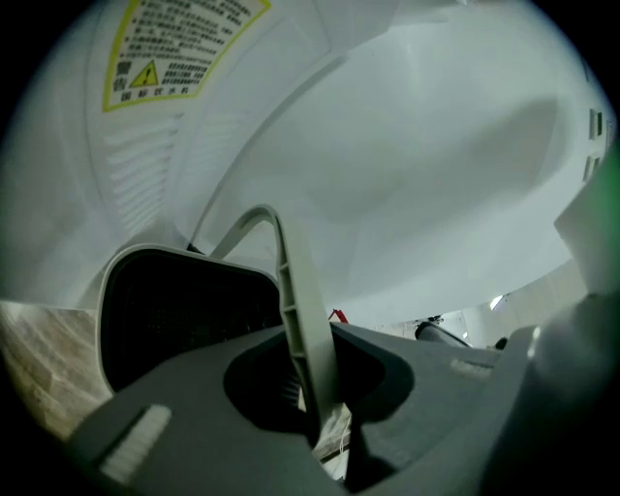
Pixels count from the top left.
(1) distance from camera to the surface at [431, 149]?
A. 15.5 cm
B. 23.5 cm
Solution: A.
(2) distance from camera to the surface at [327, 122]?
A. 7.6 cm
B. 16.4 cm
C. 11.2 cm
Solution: B.
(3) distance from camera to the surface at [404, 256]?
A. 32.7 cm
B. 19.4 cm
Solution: A.
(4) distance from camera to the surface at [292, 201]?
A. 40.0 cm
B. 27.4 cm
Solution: B.
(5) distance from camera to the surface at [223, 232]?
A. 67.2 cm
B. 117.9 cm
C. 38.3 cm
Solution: C.
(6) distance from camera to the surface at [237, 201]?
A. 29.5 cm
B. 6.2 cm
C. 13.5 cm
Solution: A.
